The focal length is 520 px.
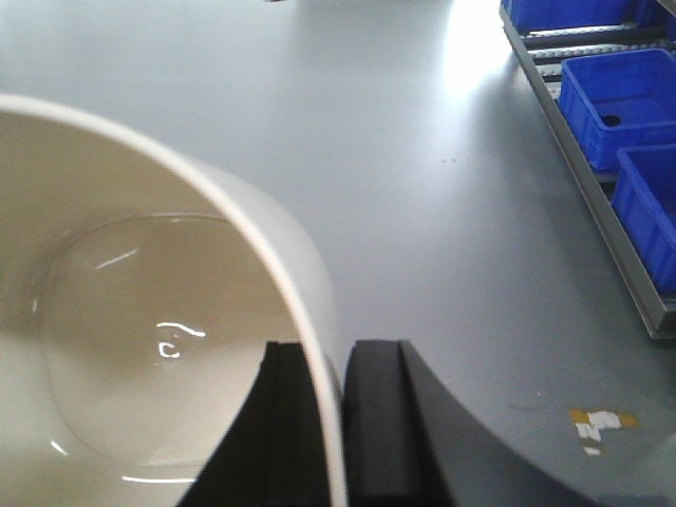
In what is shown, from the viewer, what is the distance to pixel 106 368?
0.538 ft

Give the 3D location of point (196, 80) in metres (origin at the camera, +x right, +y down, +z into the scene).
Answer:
(-0.597, -0.648, 2.193)

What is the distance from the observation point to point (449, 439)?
75mm

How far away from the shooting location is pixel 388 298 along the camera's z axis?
1377 millimetres

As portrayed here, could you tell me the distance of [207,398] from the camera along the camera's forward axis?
6.47 inches

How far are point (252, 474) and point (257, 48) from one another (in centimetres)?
256.8

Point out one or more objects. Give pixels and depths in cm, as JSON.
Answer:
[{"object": "white bin", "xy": [137, 285], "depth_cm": 16.2}]

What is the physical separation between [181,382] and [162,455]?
22mm

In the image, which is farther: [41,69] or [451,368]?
[41,69]

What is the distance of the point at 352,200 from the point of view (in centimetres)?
166.5

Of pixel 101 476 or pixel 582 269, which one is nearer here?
pixel 101 476

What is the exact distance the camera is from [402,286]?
1409 mm

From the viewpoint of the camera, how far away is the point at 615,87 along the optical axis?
1639 mm

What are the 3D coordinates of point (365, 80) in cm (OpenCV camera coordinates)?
(11.1, -66.5, 224.9)

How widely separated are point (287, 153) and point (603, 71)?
1.034 m

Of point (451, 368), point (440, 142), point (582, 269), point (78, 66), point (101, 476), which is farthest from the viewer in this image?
point (78, 66)

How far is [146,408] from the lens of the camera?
0.163 m

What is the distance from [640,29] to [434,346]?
1.576 m
